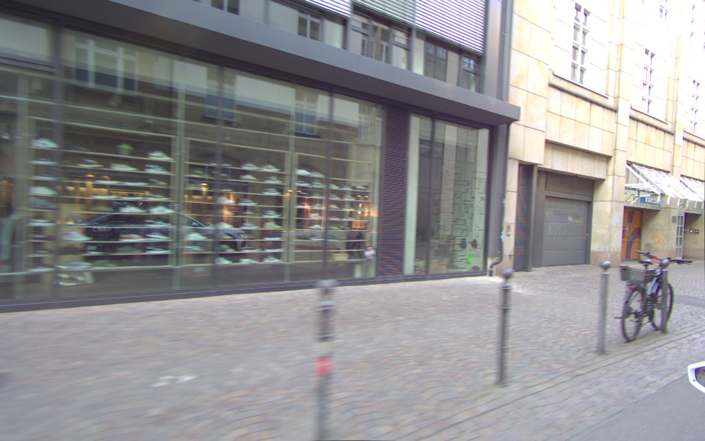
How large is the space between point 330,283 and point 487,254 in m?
4.71

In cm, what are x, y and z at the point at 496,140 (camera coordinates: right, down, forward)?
(368, -207, 943)

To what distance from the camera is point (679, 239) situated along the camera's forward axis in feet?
64.1

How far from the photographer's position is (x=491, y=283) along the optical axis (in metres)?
8.29

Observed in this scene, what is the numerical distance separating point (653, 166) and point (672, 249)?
4.88 meters

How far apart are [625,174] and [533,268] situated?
267 inches

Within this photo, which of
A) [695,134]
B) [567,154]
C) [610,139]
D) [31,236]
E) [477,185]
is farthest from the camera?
[695,134]

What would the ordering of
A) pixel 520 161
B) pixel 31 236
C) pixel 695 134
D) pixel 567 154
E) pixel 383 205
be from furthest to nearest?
1. pixel 695 134
2. pixel 567 154
3. pixel 520 161
4. pixel 383 205
5. pixel 31 236

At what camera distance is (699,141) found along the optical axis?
714 inches

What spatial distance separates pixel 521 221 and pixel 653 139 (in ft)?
30.0

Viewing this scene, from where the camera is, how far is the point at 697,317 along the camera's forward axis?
6.27m

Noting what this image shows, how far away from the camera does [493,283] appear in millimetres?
8271

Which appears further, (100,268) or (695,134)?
(695,134)

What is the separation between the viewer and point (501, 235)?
9.92 metres

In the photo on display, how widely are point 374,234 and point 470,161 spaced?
13.4ft

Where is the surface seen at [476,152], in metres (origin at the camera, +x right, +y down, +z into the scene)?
(3.31, -1.87, 9.92)

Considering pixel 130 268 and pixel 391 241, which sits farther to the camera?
pixel 391 241

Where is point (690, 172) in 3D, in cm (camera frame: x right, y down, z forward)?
(1631, -235, 1757)

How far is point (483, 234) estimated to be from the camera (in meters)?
9.60

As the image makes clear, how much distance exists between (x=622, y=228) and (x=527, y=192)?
28.1 feet

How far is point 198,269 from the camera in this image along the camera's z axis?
7187mm

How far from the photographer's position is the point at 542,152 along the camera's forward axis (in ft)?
36.9

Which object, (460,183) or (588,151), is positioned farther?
(588,151)
